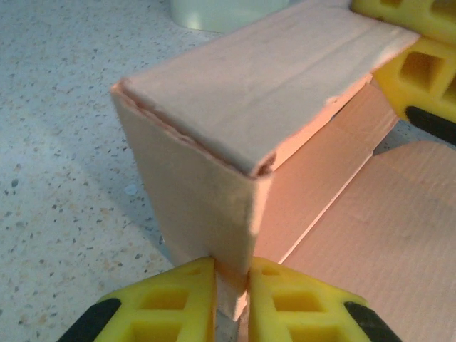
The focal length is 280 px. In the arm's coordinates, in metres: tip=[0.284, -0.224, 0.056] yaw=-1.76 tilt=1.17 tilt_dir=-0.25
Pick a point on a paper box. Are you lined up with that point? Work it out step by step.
Paper box: at (235, 115)
Where the gripper would land if it went straight down: (231, 272)
Offset right in the picture ~ -0.008 m
Offset up in the picture ~ 0.007 m
Picture right, in the arm's axes = (cos(yaw), sin(yaw)) = (cos(-1.76), sin(-1.76)) = (-0.188, -0.982)
Picture up, in the arm's axes = (-sin(yaw), cos(yaw)) = (0.982, -0.188)
Move = offset right * picture right + offset up * picture up = -0.008 * (-0.188, -0.982) + 0.007 * (0.982, -0.188) = (0.008, 0.007) m
Goal = tip + move = (0.284, -0.224) + (0.008, 0.007) = (0.292, -0.217) m
Distance to move = sqrt(0.008**2 + 0.007**2) = 0.011 m
Lined up (within 0.02 m)? 0.011 < 0.02, so yes
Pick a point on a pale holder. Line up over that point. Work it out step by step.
Pale holder: at (221, 11)
Where the gripper would land if it went straight down: (231, 272)
Offset right in the picture ~ -0.008 m
Offset up in the picture ~ 0.256 m
Picture right, in the arm's axes = (cos(yaw), sin(yaw)) = (cos(-1.76), sin(-1.76)) = (-0.188, -0.982)
Picture up, in the arm's axes = (-sin(yaw), cos(yaw)) = (0.982, -0.188)
Move = offset right * picture right + offset up * picture up = -0.008 * (-0.188, -0.982) + 0.256 * (0.982, -0.188) = (0.253, -0.040) m
Goal = tip + move = (0.284, -0.224) + (0.253, -0.040) = (0.537, -0.264) m
Distance to move = sqrt(0.253**2 + (-0.040)**2) = 0.256 m
Already lined up (within 0.02 m)? 0.256 >= 0.02, so no
